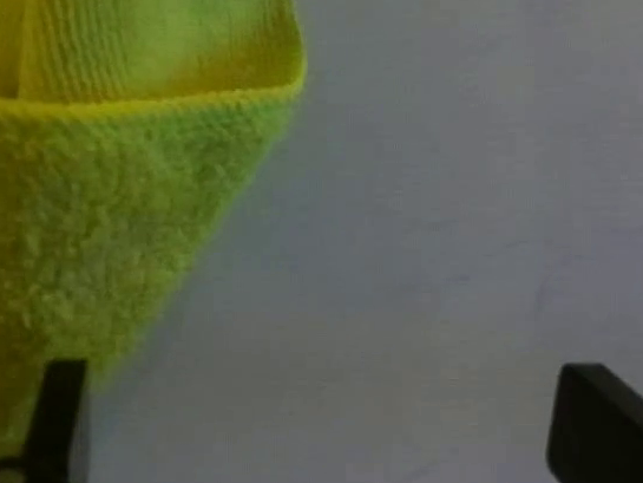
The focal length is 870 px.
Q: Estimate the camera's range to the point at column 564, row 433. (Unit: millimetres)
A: 166 mm
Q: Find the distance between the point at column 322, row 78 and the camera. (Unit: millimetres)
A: 216 mm
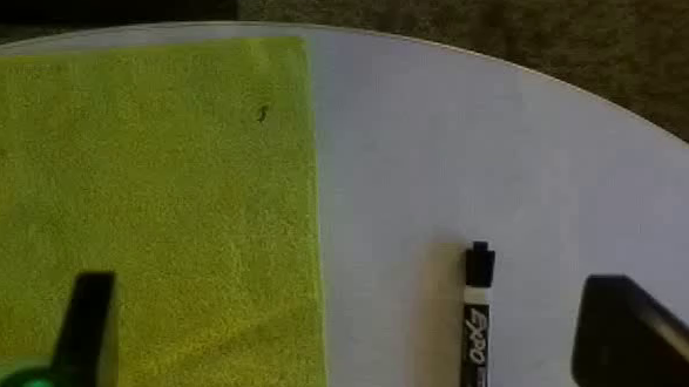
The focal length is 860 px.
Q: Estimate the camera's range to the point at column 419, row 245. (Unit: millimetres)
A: 556 mm
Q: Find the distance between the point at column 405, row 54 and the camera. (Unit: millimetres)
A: 548 mm
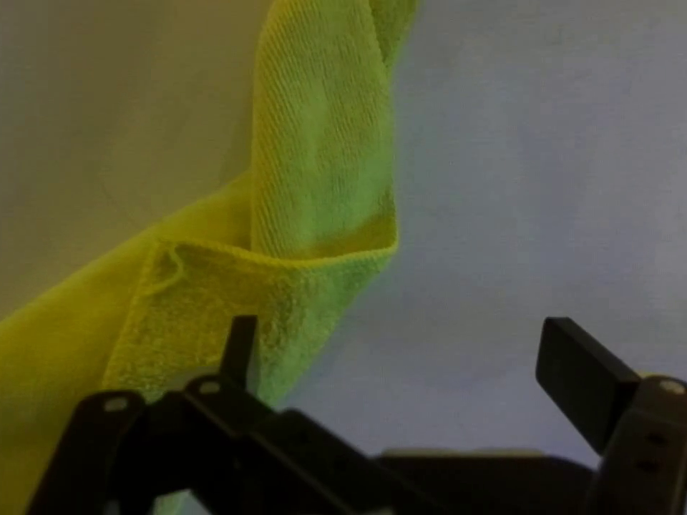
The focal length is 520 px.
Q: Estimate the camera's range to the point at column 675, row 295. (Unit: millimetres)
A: 272 mm
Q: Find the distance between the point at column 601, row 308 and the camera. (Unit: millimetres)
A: 265 mm
